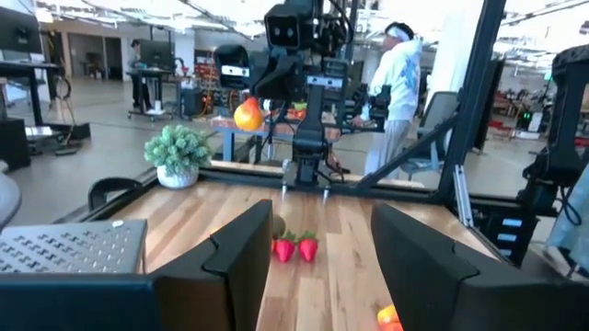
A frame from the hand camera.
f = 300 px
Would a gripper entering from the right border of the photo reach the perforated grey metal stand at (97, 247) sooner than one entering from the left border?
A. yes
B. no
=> B
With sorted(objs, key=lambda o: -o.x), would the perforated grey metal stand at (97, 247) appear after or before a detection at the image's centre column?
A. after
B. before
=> A
